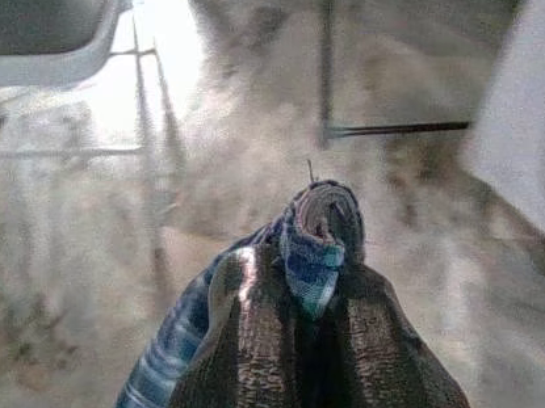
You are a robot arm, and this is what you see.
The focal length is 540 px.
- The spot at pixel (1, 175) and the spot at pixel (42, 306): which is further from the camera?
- the spot at pixel (1, 175)
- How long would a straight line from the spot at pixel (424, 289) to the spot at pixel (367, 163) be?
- approximately 313 mm
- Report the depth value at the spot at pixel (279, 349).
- approximately 65 mm
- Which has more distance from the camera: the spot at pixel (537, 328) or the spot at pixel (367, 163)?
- the spot at pixel (367, 163)
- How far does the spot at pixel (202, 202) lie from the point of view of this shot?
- approximately 1044 mm
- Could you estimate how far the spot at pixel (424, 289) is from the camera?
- approximately 910 mm
